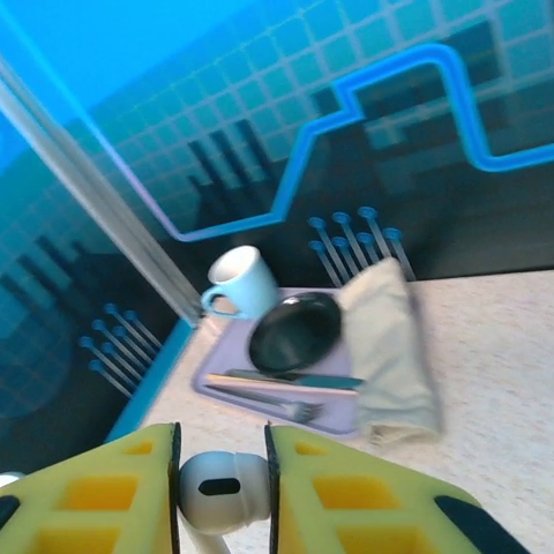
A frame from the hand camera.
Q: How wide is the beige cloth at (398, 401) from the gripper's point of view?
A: 8.4 cm
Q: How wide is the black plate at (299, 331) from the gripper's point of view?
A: 14.3 cm
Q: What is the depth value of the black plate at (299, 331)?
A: 65.4 cm
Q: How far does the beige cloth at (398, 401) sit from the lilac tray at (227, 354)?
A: 30.1 cm
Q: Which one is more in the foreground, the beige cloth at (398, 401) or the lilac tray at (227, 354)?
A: the beige cloth
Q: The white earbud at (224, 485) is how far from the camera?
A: 8.6 cm
